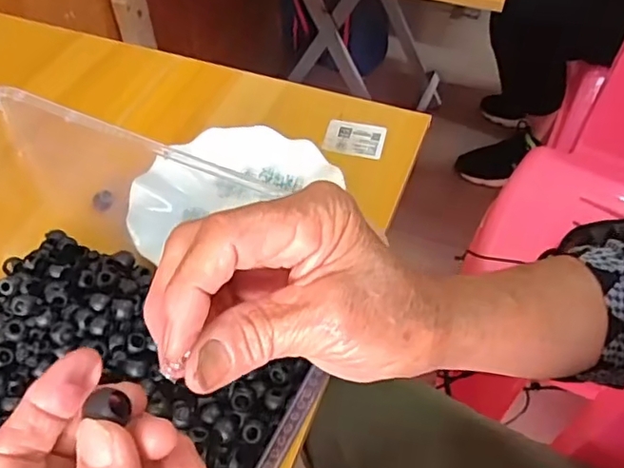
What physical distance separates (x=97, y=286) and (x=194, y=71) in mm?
343

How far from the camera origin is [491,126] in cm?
137.3

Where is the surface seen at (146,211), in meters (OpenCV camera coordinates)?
(-0.141, -0.018, 0.512)

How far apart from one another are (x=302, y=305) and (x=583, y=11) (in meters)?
0.90

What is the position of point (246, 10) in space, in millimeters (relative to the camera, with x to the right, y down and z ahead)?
(-142, -486, 1328)

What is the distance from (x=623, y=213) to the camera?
81.1 centimetres

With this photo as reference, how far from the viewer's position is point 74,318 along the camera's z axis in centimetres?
40.9

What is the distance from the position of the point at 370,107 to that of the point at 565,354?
0.40 m

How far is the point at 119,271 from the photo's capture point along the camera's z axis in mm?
446

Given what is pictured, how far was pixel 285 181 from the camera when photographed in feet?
1.81

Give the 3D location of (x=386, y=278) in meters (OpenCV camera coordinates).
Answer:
(0.028, 0.017, 0.218)

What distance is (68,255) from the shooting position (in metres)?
0.47

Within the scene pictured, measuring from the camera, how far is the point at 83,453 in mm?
194

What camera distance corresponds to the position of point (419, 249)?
117.2cm

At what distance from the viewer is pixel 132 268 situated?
0.45 meters
